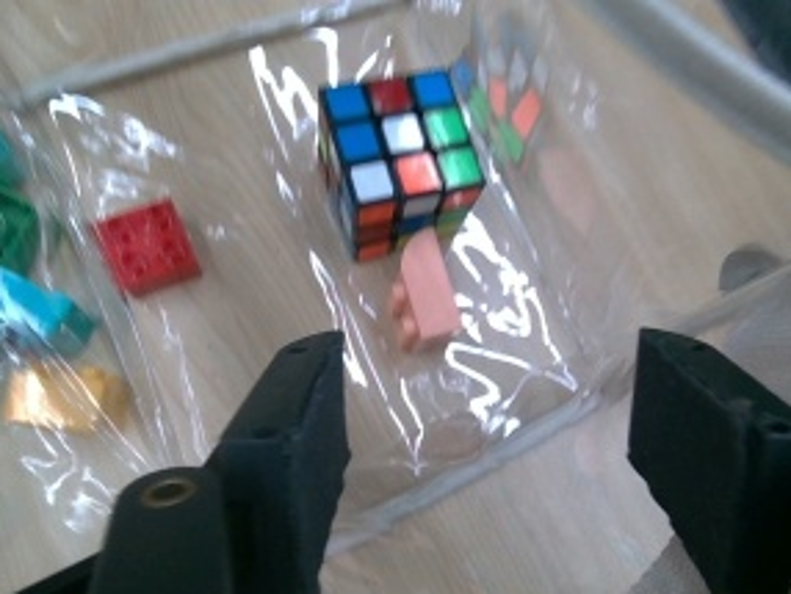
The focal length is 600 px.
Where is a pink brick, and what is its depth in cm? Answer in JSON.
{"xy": [427, 294], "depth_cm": 25.6}
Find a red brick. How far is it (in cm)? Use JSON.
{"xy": [150, 247], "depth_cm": 24.9}
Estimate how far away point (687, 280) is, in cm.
32.2
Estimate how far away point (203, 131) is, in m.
0.29
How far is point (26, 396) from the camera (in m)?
0.23
